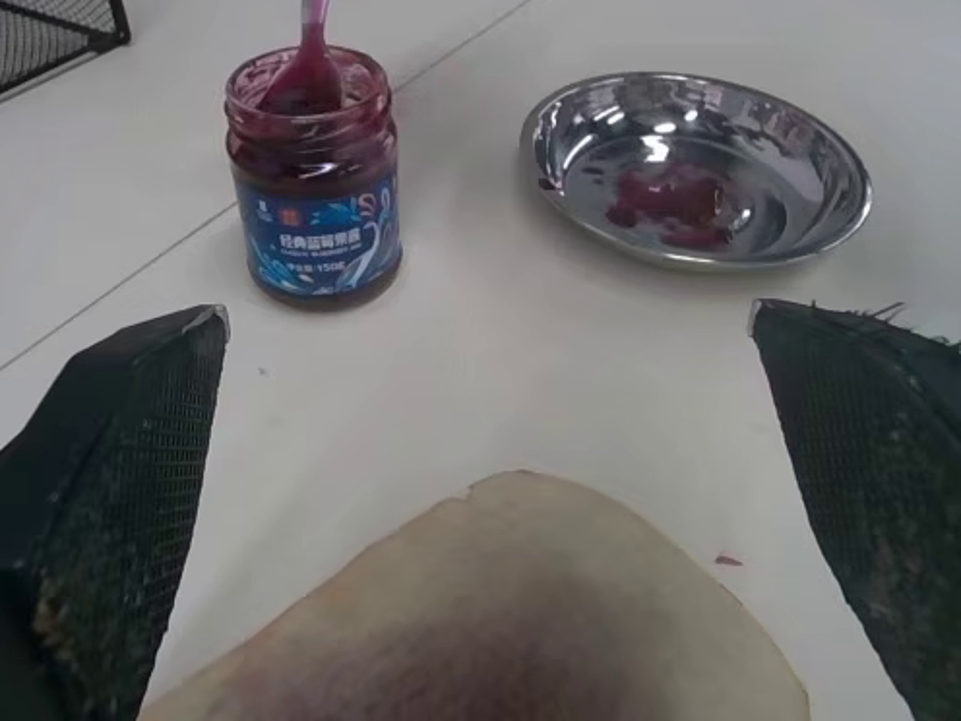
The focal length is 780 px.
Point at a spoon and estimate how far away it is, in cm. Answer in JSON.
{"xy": [307, 90], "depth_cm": 24.5}
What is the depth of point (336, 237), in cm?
25.8
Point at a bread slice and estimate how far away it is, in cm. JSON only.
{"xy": [527, 603], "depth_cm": 18.3}
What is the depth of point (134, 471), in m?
0.071
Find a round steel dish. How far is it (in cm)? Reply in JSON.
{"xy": [694, 173], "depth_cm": 33.8}
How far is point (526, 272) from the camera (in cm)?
29.4
